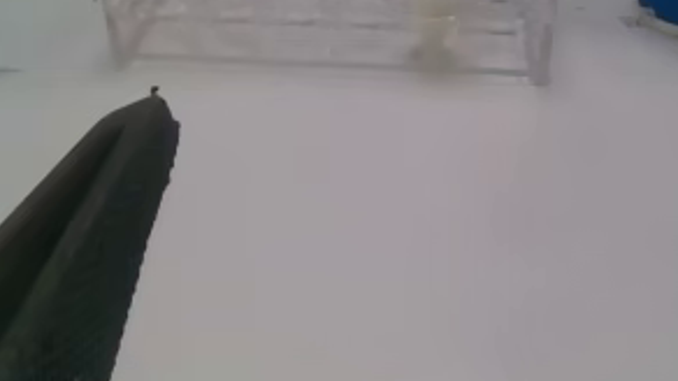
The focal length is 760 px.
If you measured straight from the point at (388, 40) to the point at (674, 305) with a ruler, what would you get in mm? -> 209 millimetres
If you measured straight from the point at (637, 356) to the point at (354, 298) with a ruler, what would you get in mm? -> 109 millimetres
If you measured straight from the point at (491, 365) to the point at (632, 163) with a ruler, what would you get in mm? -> 141 millimetres
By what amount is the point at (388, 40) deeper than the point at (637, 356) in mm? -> 143 millimetres
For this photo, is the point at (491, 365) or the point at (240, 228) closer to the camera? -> The point at (491, 365)
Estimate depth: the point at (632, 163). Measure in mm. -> 354 millimetres
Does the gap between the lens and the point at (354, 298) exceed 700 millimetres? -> No
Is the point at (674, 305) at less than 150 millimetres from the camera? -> No
